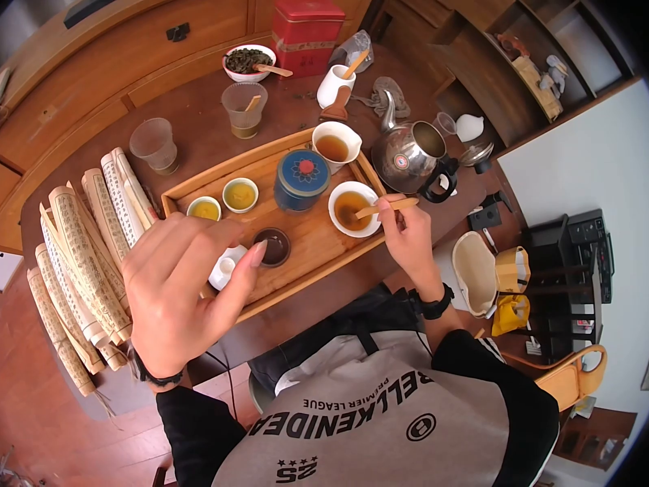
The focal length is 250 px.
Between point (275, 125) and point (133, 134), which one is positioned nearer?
point (133, 134)

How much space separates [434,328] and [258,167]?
0.423 meters

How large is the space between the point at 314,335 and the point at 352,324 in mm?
96

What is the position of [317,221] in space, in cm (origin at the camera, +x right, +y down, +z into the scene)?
(-1.3, -4.0, 44.6)

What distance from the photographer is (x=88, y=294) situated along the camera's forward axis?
242 millimetres

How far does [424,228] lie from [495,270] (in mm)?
989

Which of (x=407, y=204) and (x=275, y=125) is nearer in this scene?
(x=407, y=204)

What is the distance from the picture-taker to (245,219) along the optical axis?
408 millimetres

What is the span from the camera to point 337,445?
0.237m

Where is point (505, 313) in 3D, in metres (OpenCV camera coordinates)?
(1.089, 0.394, 1.157)

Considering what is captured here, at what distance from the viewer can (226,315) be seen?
0.493ft

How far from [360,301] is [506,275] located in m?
1.005

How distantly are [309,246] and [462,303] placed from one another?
859 millimetres

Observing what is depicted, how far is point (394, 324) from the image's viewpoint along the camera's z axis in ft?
1.721

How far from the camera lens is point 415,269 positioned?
34.4cm

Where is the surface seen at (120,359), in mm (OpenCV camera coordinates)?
(-357, 205, 295)

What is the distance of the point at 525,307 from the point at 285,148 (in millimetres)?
1720

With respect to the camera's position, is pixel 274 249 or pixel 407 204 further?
pixel 274 249

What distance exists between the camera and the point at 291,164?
1.099 ft

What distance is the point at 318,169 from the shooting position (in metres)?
0.344

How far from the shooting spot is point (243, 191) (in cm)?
40.3
